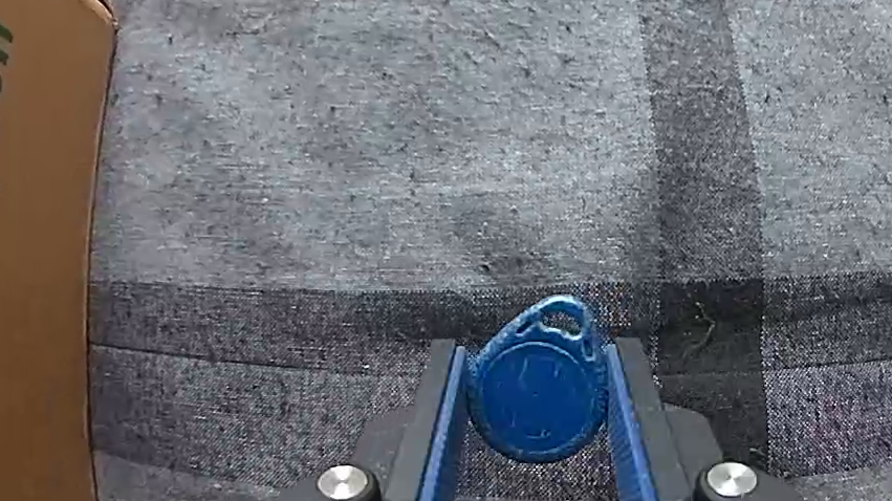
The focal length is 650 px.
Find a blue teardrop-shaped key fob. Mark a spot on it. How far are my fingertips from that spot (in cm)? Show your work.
Where the fingertips would meet: at (541, 371), depth ~ 12.9 cm
Blue teardrop-shaped key fob: at (539, 375), depth ~ 11.6 cm
Forward = object depth - fingertip depth = 11.6 - 12.9 = -1.3 cm
Right of the fingertips ~ -0.1 cm
Down from the fingertips ~ -0.3 cm
Total distance = sqrt(forward**2 + right**2 + down**2) = sqrt((-1.3)**2 + (-0.1)**2 + (-0.3)**2) = 1.3 cm
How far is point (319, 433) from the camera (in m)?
0.153
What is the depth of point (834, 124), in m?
0.169
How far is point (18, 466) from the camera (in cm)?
11.7
